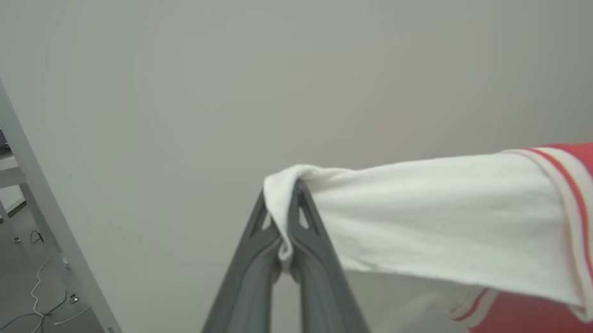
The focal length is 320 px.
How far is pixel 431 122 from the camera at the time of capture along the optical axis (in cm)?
45.3

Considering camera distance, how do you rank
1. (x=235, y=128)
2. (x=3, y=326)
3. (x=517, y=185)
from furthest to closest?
(x=3, y=326) > (x=235, y=128) > (x=517, y=185)

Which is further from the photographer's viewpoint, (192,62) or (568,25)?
(568,25)

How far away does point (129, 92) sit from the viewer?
0.364 m

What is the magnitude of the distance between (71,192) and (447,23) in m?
0.542

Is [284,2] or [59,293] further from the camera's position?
[59,293]

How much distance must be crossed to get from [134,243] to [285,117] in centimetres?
28.8

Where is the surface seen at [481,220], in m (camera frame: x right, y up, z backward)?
(0.079, -0.023, -0.139)

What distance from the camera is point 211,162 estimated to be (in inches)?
16.24

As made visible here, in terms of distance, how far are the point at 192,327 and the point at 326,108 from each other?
1.377 feet

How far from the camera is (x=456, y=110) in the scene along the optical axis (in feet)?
1.486

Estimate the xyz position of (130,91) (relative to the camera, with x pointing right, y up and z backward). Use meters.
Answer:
(-0.201, 0.092, -0.363)

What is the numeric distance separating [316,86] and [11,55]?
1.193 feet

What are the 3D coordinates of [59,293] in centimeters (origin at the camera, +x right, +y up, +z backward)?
(-109.3, -59.0, -132.4)

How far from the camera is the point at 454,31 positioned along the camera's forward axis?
413mm

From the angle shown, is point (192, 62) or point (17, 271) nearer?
point (192, 62)

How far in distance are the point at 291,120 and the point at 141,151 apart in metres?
0.200

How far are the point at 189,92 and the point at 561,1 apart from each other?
0.504 metres

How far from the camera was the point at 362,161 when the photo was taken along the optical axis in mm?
452

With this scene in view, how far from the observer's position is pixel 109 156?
0.387 m

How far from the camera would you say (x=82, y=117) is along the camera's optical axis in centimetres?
36.5

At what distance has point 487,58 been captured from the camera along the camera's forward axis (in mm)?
436

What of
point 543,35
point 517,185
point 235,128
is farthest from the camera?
point 543,35
